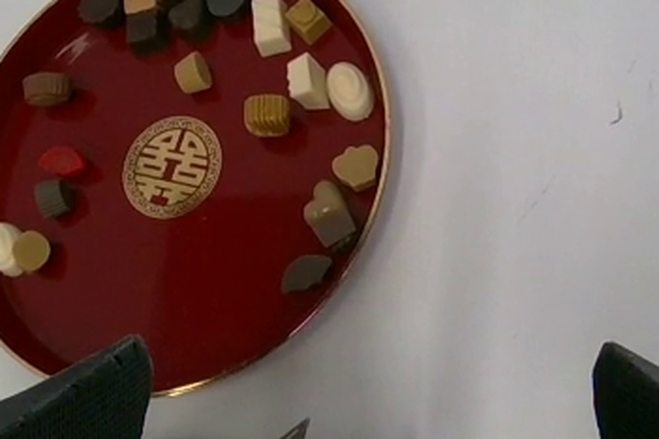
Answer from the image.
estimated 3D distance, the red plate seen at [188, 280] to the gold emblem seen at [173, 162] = 8.2 cm.
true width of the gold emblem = 6.9 cm.
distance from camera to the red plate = 45.2 cm.
